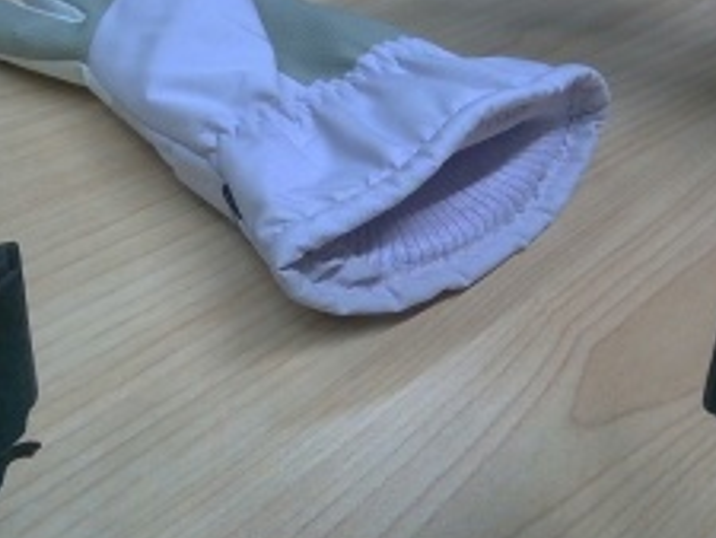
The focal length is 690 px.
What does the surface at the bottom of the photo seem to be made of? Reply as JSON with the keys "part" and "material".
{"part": "surface", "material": "wood or wood-effect laminate"}
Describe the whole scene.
A padded glove in pale lilac and grey-green lies on a light surface with a wood-grain pattern, its open cuff facing the camera. The cuff is gathered at the wrist and shows a ribbed lining inside. Dark parts, likely the gripper's fingers, poke in at the left and right edges.
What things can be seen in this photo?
A lilac and grey-green glove lies on a wood-grain surface, with dark gripper parts at the left and right edges.
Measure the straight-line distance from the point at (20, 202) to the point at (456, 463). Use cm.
Roughly 15.0 centimetres in a straight line.
